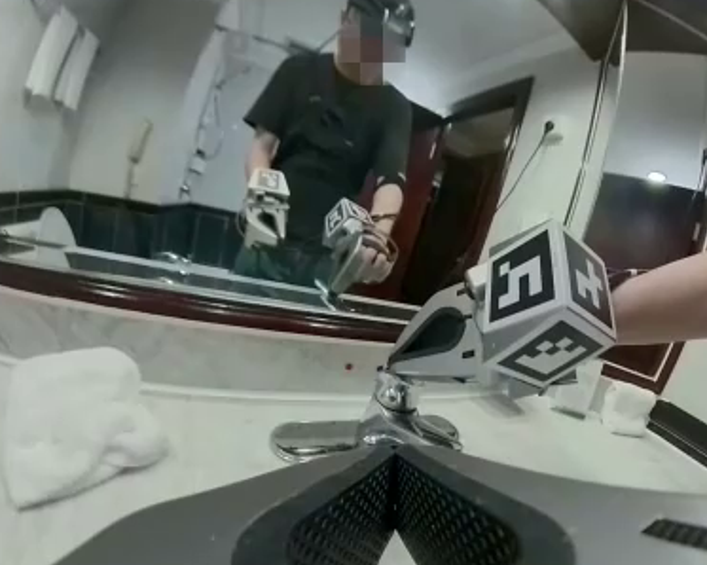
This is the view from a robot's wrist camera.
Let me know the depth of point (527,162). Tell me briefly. The distance from the camera to point (527,162) is 101.4 cm.
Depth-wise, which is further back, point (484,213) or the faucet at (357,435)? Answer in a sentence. Checking point (484,213) against the faucet at (357,435), the farther from the camera turns out to be point (484,213).
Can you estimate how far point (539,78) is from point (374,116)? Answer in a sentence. A straight line from point (374,116) to point (539,78) would be 85.6 cm long.
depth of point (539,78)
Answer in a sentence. From where the picture was taken, point (539,78) is about 99.7 cm away.
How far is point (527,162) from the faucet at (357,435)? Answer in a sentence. The straight-line distance between point (527,162) and the faucet at (357,435) is 121.5 cm.
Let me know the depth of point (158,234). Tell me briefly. Point (158,234) appears at a camera distance of 157.7 cm.
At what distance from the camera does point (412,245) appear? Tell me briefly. Looking through the camera, point (412,245) is about 196.1 cm away.
